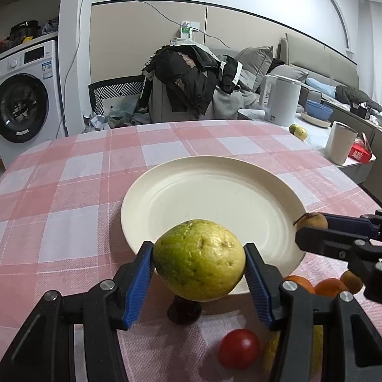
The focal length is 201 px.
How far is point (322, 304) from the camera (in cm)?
6.3
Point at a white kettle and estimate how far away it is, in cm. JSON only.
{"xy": [280, 99], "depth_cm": 78.9}
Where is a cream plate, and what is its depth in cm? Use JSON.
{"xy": [213, 192], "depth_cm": 25.3}
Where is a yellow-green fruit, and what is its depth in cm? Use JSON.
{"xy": [199, 260], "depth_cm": 9.2}
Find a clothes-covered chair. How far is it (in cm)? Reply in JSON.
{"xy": [184, 84], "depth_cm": 96.7}
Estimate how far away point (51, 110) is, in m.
1.19
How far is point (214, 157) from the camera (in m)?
0.28
